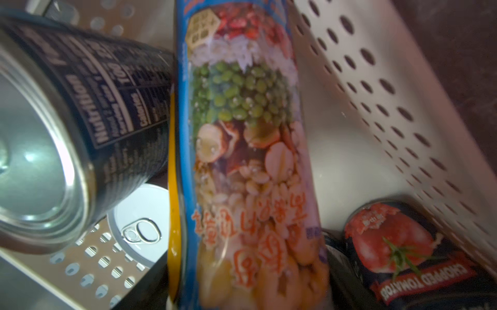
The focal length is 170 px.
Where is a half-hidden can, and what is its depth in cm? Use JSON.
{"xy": [85, 85], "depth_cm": 5.9}
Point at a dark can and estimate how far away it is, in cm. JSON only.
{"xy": [418, 272], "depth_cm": 10.3}
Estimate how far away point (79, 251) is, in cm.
15.7
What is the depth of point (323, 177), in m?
0.16
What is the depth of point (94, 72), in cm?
6.4
